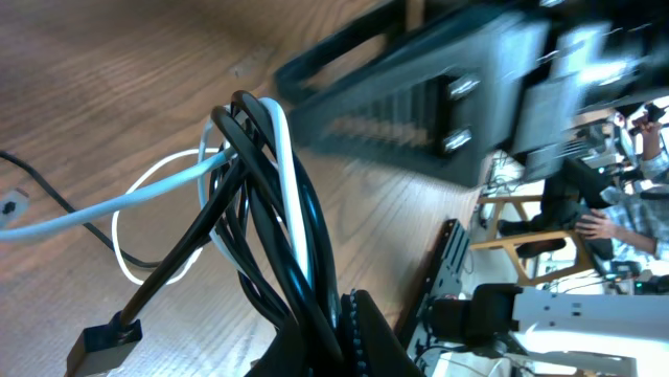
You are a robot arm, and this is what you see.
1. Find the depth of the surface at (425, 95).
Looks like 12.4 centimeters.
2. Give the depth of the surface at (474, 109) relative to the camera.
It's roughly 12.2 centimeters from the lens.
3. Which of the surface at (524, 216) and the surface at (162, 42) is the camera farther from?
My answer is the surface at (524, 216).
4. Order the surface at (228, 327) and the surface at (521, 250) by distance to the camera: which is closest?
The surface at (228, 327) is nearer the lens.
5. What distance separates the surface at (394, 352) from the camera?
Around 6.1 centimeters.
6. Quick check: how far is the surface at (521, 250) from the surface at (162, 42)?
About 211.6 centimeters apart.
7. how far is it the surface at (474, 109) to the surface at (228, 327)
Around 33.0 centimeters, point to point.
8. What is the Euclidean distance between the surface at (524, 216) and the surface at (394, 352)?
232.5 centimeters
